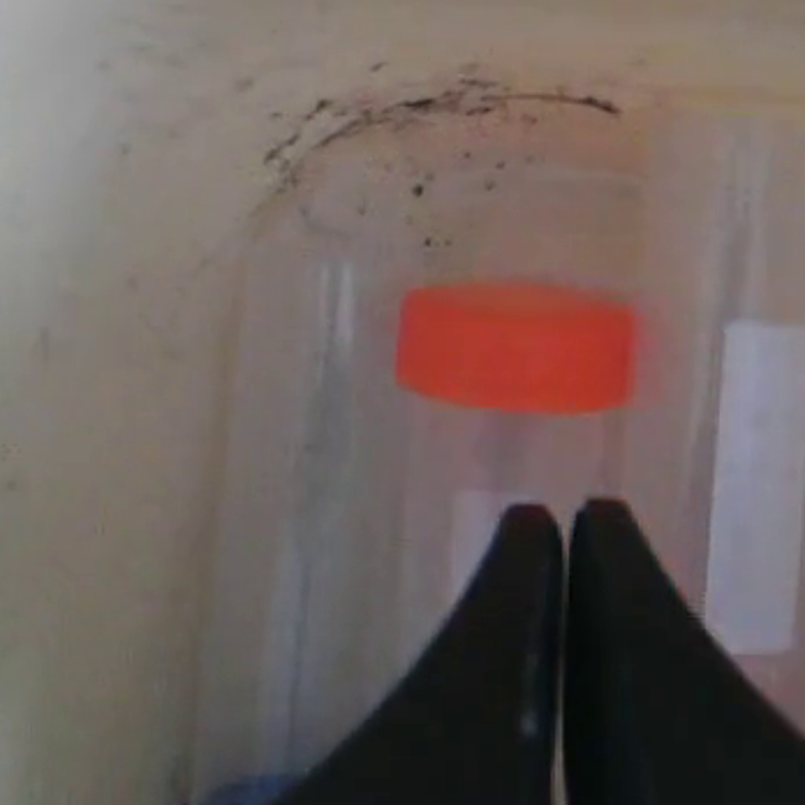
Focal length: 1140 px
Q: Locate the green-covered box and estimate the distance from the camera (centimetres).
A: I don't see a green-covered box.
Q: Does this frame include the orange cap?
A: Yes
